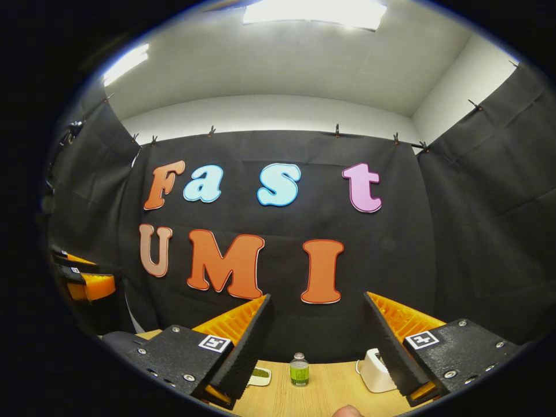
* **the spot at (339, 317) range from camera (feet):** 1.8
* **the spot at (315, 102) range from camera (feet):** 8.0
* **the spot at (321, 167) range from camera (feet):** 2.8
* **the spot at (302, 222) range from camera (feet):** 2.4
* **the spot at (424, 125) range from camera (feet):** 6.4
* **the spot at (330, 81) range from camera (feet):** 6.7
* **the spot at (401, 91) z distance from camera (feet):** 6.0
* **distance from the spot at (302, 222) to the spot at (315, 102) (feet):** 8.7
